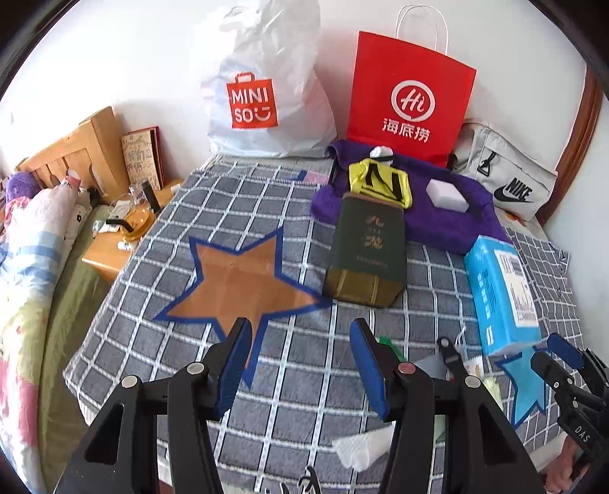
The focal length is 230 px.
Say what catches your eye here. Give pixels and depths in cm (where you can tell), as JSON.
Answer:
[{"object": "bed", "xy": [160, 212]}, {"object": "brown star", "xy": [236, 281], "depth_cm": 26.3}, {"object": "dark green box", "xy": [365, 250], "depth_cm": 22.1}, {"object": "checked blanket", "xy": [305, 384], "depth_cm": 20.1}]

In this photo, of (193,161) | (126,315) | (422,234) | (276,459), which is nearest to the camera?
(276,459)

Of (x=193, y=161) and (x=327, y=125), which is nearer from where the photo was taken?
(x=327, y=125)

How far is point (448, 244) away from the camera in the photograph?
29.3cm

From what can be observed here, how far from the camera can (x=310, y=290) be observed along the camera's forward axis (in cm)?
26.2

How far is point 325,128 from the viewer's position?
0.39 metres

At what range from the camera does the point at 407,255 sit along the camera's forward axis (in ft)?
0.98

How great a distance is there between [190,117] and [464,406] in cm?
74.1

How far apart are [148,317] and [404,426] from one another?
268mm

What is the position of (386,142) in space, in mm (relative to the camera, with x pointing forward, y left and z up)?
(402, -172, 244)

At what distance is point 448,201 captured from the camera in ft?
1.14

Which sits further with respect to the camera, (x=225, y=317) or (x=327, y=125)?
(x=327, y=125)

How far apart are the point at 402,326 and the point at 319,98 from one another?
0.38m

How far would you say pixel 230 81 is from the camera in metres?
0.28

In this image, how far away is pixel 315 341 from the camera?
22.8cm

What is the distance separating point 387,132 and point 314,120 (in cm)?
15.1

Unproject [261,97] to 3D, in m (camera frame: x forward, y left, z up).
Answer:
(0.293, 0.061, 0.259)

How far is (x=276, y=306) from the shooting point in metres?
0.25
